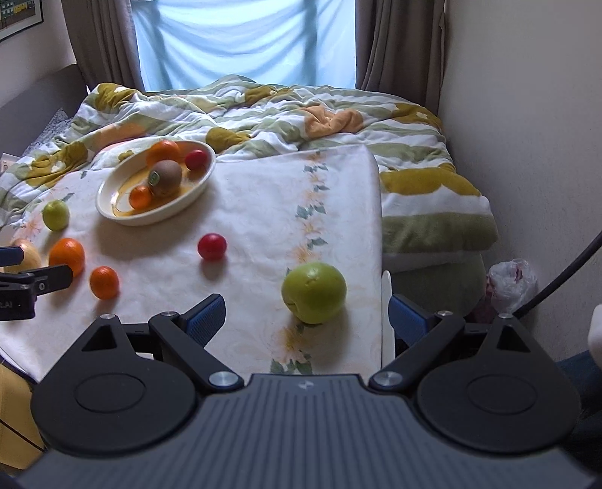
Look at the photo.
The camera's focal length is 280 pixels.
what is distance between the wall at column 527, row 113 and the plastic bag at column 512, row 280
No need to be exact. Use a full sentence. -> Taking depth into account, the wall at column 527, row 113 and the plastic bag at column 512, row 280 are 45cm apart.
What's the range from the camera to the point at column 166, row 271? No need to be exact. Use a full sentence. -> The range from the camera to the point at column 166, row 271 is 29cm.
What's the 3D distance the point at column 190, row 49 to the cream bowl at column 113, row 188? No need to be exact. Use a full sentence. -> The straight-line distance between the point at column 190, row 49 and the cream bowl at column 113, row 188 is 142cm.
